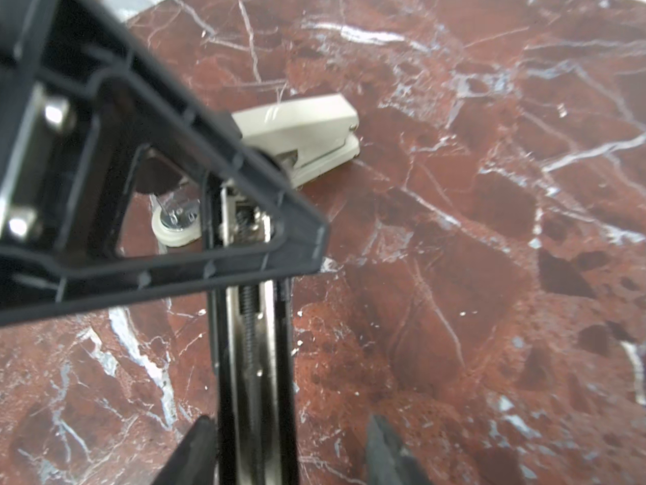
**Question:** quick q: point x=334, y=403 under 10in from the cam?
**Answer:** yes

**Question:** Between the beige stapler at x=303, y=133 and point x=107, y=272, which is further from where the shot was taken? Use a full sentence.
**Answer:** Ranking point x=107, y=272 and the beige stapler at x=303, y=133 by depth, the farther comes out as the beige stapler at x=303, y=133.

**Question:** Is point x=617, y=394 out past 4.6in from the camera?
**Answer:** yes

**Question:** Please estimate how far the beige stapler at x=303, y=133 lies from point x=245, y=441. Use a full sentence.
**Answer:** A string stretched from the beige stapler at x=303, y=133 to point x=245, y=441 would measure 6.6in.

